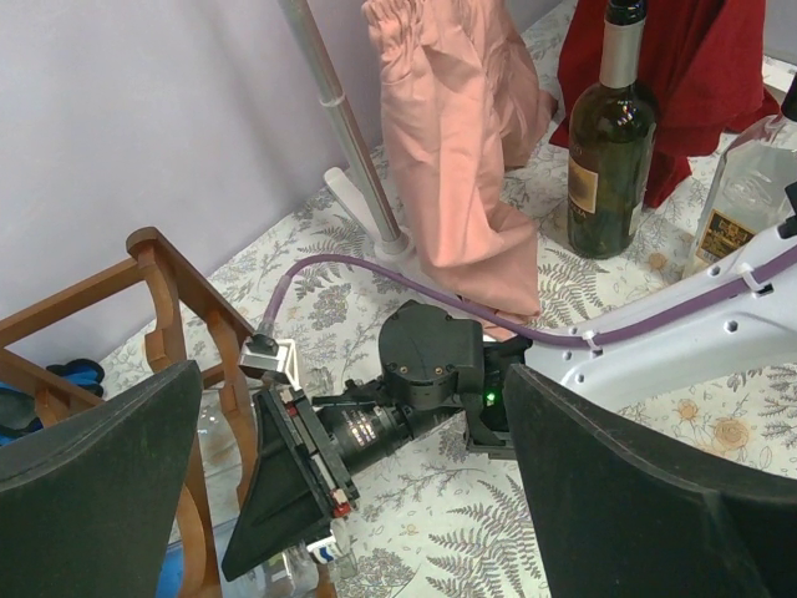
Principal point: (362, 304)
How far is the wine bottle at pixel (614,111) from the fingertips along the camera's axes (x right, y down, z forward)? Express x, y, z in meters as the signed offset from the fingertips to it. (0.222, -0.187, 0.314)
